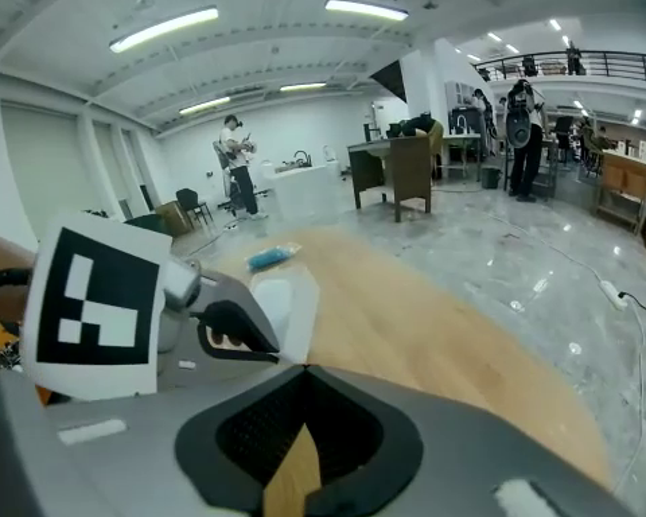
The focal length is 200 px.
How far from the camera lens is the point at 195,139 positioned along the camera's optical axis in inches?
171.69

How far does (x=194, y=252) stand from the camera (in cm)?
227.8

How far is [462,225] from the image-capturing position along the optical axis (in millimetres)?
1589

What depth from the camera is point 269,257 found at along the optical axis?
539mm

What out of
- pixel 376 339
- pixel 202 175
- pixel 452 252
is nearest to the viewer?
pixel 376 339

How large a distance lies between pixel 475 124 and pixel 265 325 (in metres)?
4.377

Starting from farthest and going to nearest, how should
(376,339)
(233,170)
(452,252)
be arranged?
1. (233,170)
2. (452,252)
3. (376,339)

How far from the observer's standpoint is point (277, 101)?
4504 mm

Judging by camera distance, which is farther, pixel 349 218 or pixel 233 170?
pixel 233 170

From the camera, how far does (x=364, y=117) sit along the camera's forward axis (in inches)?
210.26

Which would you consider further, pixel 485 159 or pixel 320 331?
pixel 485 159

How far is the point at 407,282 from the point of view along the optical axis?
373mm

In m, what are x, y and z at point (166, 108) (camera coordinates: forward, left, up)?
(3.038, 3.197, 3.217)

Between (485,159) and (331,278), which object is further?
(485,159)

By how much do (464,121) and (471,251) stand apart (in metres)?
2.955

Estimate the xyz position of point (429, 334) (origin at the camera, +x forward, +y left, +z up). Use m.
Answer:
(0.261, -0.152, -0.105)

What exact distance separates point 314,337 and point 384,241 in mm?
1391

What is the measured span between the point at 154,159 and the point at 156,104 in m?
1.337

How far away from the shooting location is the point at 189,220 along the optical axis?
11.848ft

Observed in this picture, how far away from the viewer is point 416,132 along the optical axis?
2438mm

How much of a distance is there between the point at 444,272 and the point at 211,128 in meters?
5.964

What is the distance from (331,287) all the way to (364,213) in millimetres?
2003

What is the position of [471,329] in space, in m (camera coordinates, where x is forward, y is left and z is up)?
(0.250, -0.214, -0.098)
